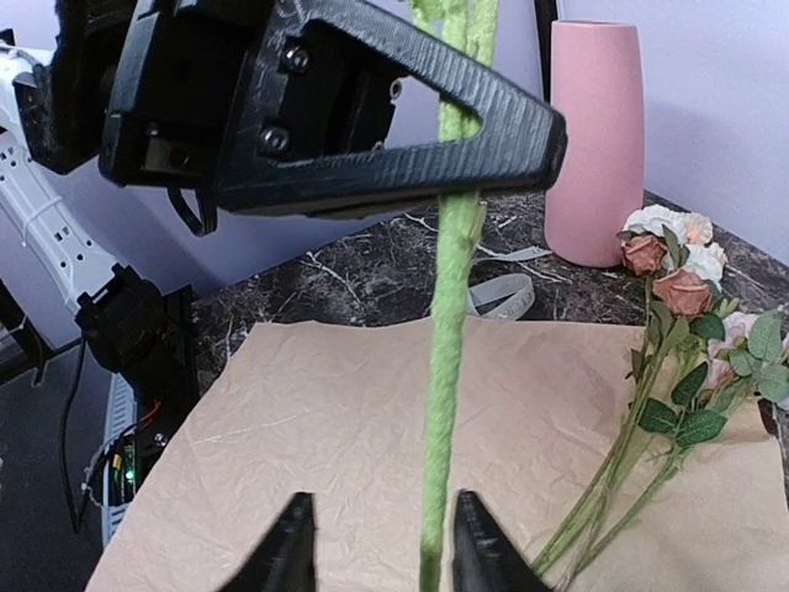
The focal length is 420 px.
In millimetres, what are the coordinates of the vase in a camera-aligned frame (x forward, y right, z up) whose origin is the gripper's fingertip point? 221, 197, 275
